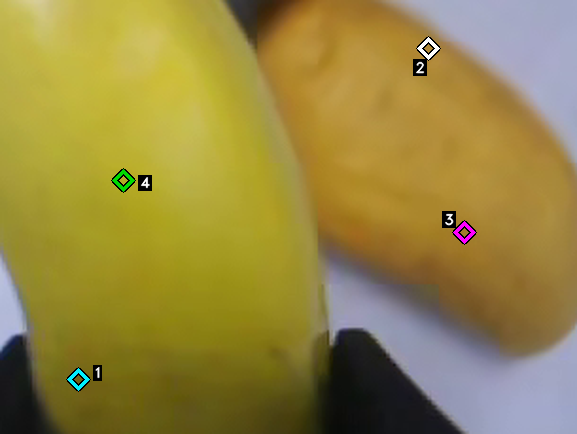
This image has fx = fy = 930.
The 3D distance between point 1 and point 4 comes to 0.021 m.
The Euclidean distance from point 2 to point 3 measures 0.056 m.
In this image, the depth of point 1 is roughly 0.091 m.
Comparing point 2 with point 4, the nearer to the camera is point 4.
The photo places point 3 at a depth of 0.279 m.
